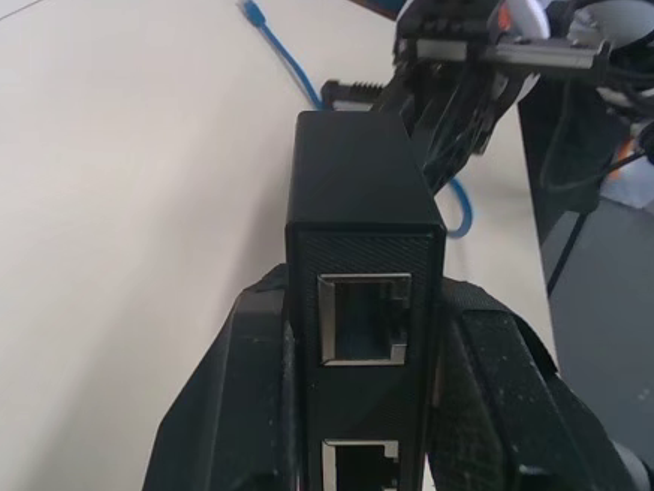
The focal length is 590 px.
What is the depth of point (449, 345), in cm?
7.7
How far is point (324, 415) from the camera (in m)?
0.083
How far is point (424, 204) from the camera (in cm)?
8.2
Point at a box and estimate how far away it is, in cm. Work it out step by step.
Position in the image: (362, 312)
Edge pixels: (289, 321), (436, 321)
Apparent size = 436 - 289 = 147 px
Physical size ≈ 2.0 cm
Depth = focal length × physical size / apparent size = 590 × 2.0 / 147 = 8.0 cm
